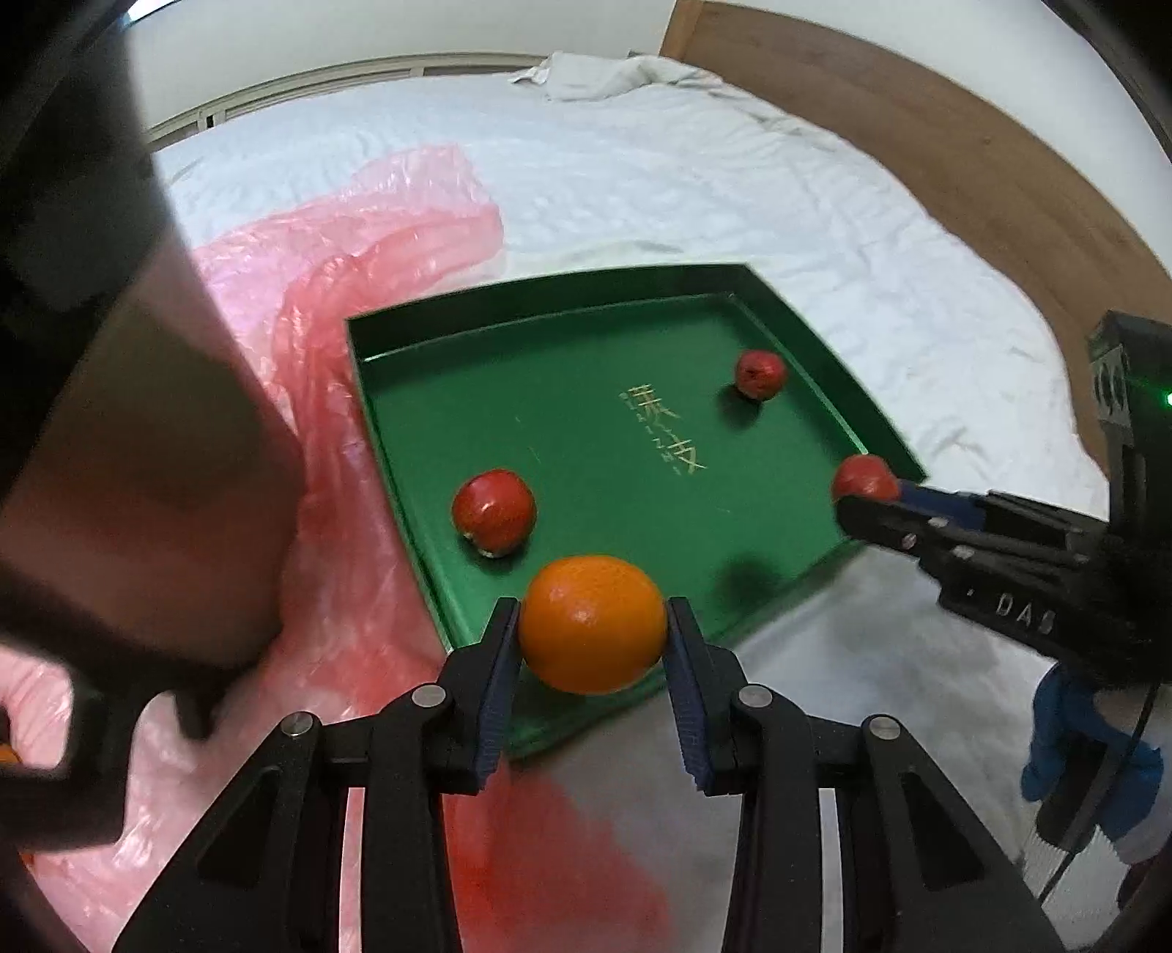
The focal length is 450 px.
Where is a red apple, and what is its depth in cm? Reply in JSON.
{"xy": [494, 507], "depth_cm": 16.8}
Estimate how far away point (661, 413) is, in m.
0.248
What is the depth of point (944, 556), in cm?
10.9
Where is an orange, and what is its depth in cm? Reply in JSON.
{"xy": [592, 627], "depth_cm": 9.4}
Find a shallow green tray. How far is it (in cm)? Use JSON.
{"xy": [592, 382], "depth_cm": 24.8}
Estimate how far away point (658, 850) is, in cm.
12.3
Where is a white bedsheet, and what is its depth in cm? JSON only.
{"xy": [653, 173], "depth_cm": 45.1}
